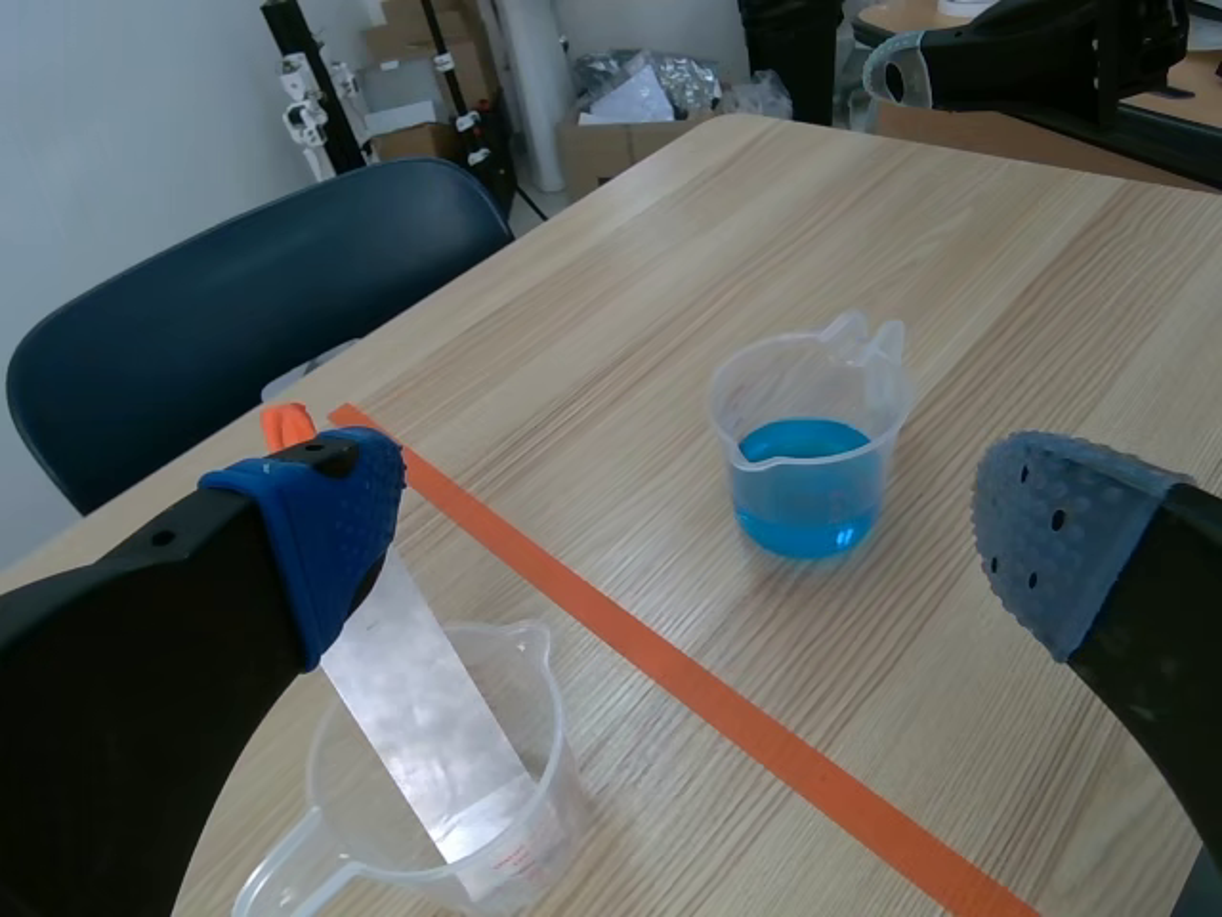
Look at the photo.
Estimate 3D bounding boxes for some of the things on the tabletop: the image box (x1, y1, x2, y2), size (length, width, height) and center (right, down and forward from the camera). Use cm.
- clear plastic measuring cup: [710, 311, 913, 558]; [9.9, 8.7, 8.2]; [10.6, -0.6, 38.3] cm

